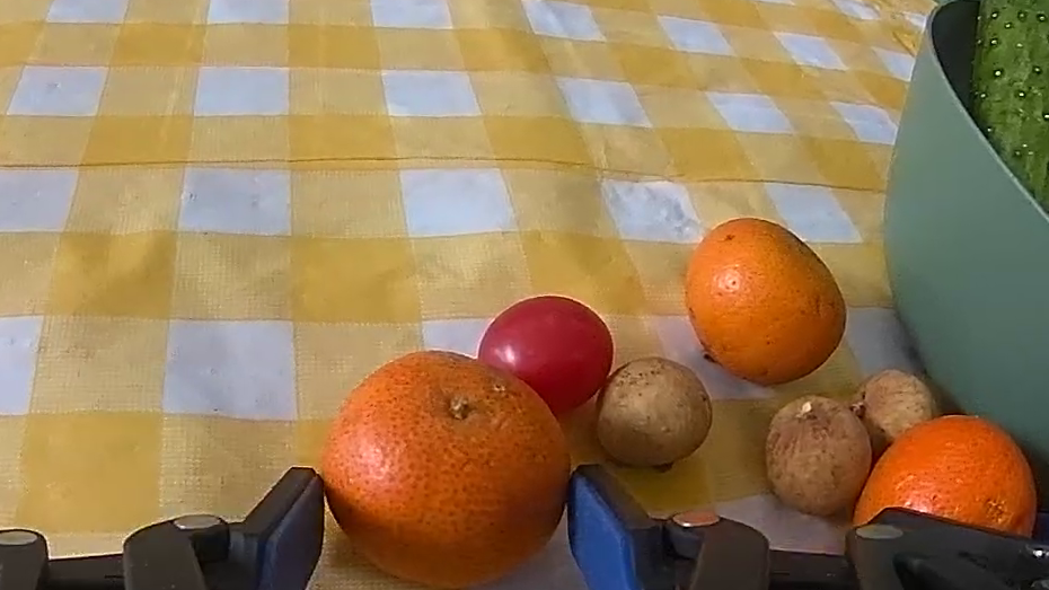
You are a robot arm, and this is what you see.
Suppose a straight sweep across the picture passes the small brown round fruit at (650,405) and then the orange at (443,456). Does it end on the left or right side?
left

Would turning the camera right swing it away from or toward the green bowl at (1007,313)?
toward

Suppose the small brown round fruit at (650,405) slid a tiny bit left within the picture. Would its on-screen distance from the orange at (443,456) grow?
no

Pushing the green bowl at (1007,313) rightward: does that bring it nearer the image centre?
no

